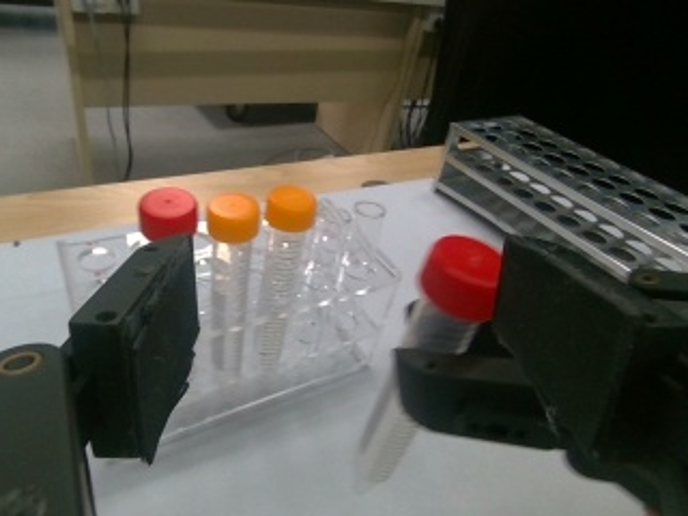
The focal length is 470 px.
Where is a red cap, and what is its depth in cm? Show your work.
Pixel: (461, 269)
Opposite edges: (453, 314), (466, 237)
Apparent size = √((466 - 453)² + (314 - 237)²) = 78 px
True size ≈ 1.9 cm
Depth = focal length × true size / apparent size = 470 × 1.9 / 78 = 11.4 cm
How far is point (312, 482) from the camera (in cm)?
22.3
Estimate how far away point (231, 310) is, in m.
0.205
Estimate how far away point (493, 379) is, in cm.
11.3
